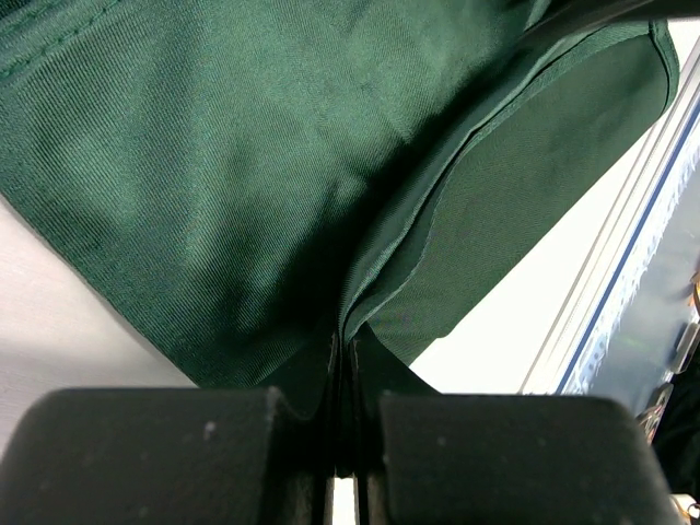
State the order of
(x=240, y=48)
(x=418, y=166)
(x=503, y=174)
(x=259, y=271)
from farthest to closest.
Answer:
1. (x=503, y=174)
2. (x=418, y=166)
3. (x=259, y=271)
4. (x=240, y=48)

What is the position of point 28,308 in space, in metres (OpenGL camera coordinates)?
(-0.071, -0.010, -0.094)

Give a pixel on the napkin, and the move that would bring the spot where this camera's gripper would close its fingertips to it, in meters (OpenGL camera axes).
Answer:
[220, 164], offset (-0.031, 0.044, 0.038)

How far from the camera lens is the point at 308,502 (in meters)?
0.061

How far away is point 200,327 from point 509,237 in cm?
14.1

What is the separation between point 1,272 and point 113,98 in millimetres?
43

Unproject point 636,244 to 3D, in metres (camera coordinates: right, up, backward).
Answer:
(0.243, 0.017, -0.363)

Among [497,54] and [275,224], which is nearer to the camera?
[275,224]

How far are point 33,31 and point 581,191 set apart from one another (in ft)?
0.763

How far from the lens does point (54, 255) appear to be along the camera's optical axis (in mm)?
94

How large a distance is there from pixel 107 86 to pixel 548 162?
0.600 feet

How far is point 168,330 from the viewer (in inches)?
4.52

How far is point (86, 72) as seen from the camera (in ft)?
0.284

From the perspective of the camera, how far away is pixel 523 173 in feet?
0.631

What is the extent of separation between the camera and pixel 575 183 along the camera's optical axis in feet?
0.719

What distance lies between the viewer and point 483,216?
0.183m

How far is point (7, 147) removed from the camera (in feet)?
0.268

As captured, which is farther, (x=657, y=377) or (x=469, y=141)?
(x=657, y=377)
